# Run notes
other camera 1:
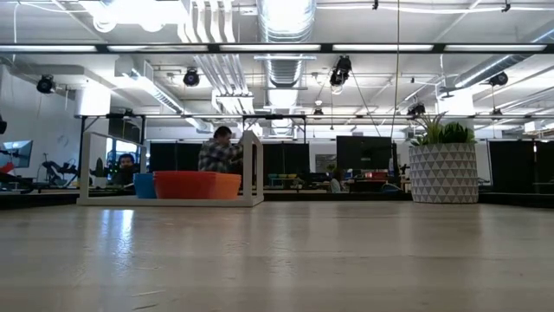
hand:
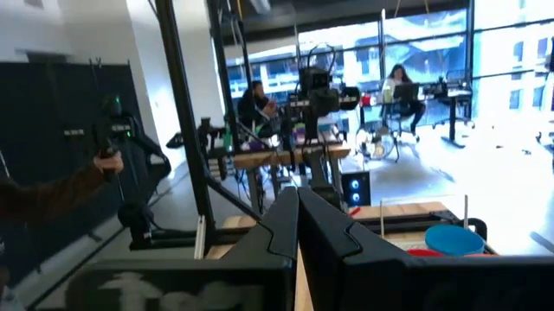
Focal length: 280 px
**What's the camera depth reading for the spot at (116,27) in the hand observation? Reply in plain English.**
3.54 meters or so.

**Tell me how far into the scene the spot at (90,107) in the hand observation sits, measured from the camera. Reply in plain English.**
2.94 meters, roughly.

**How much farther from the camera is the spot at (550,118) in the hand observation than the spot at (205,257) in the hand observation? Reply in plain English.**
3.25 meters.

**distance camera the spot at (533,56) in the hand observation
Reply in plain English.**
Close to 4.19 meters.

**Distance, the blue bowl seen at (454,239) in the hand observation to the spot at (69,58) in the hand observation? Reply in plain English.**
Looks like 4.38 meters.

